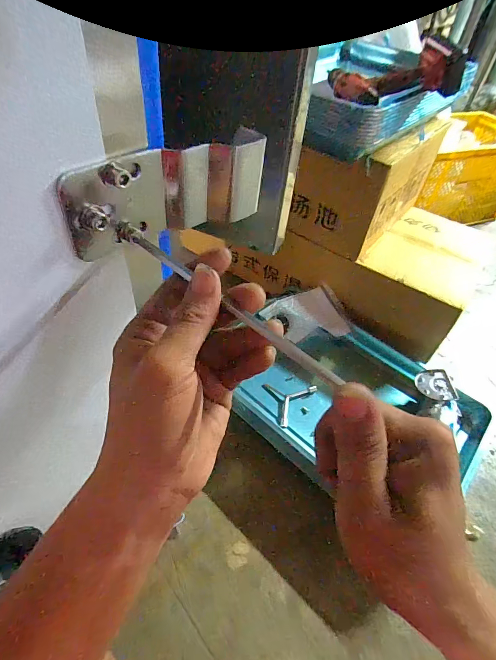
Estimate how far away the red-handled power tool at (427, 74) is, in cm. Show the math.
Opposite edges: (327, 79), (465, 63)
Actual size across the view: about 25.1 cm
Size in the image = sqrt((465 - 327)^2 + (79 - 63)^2) = 139 px
Focal length: about 360 px
Distance from the camera = focal length * actual size / size in the image = 360 * 25.1 / 139 = 65.0 cm
